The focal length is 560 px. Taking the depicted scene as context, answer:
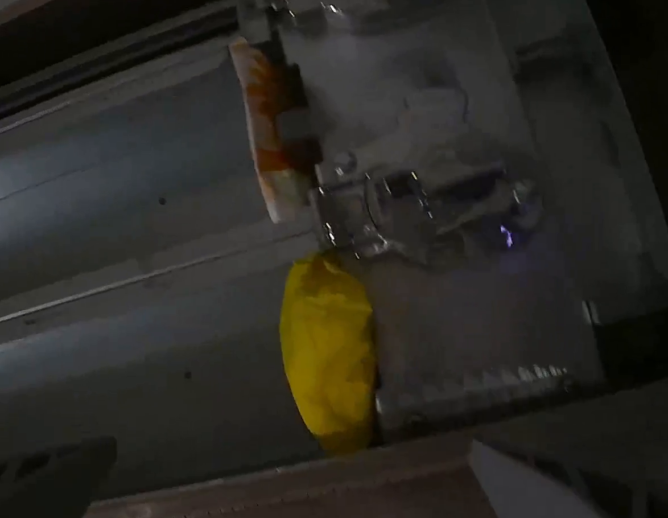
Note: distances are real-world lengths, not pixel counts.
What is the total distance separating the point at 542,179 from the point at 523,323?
66 millimetres

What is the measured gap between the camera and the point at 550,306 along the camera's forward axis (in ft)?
0.81

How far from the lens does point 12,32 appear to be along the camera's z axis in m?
0.29

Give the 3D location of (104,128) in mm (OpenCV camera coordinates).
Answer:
(-162, -94, 382)

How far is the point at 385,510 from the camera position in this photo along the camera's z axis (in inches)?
9.56

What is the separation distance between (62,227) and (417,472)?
0.31 metres

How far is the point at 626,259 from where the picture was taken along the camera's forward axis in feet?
0.83

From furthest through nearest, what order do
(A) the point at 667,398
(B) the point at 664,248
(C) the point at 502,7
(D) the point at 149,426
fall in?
1. (D) the point at 149,426
2. (C) the point at 502,7
3. (B) the point at 664,248
4. (A) the point at 667,398

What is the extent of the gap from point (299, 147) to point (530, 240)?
12.1 cm

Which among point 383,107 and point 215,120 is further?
point 215,120

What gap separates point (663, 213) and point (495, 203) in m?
0.07

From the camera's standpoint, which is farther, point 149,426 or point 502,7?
point 149,426

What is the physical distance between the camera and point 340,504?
0.25m

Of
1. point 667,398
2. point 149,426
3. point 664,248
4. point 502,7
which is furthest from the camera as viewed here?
point 149,426

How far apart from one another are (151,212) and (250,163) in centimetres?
7.8

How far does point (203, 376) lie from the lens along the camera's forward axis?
355 millimetres

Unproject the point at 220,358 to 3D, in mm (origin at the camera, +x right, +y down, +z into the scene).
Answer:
(-73, 65, 356)

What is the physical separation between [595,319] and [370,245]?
103 mm

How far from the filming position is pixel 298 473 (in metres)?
0.23

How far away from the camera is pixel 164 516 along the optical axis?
0.24m

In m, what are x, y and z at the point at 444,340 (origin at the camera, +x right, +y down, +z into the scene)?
(0.051, 0.037, 0.253)

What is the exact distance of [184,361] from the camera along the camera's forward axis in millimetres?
359

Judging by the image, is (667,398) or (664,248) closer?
(667,398)
